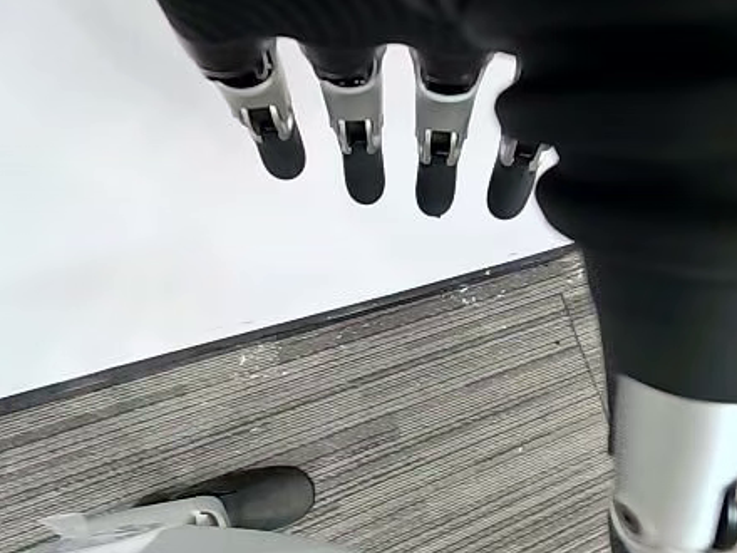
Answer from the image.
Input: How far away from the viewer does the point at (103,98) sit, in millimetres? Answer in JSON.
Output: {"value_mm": 319}
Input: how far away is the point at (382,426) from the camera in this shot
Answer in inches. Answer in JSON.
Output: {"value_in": 24.1}
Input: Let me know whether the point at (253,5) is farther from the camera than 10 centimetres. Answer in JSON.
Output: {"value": false}
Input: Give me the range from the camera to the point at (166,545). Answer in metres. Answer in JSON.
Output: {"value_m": 0.124}
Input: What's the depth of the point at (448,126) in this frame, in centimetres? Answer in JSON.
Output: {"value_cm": 16.9}
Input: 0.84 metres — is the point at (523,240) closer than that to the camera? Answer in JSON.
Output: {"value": true}
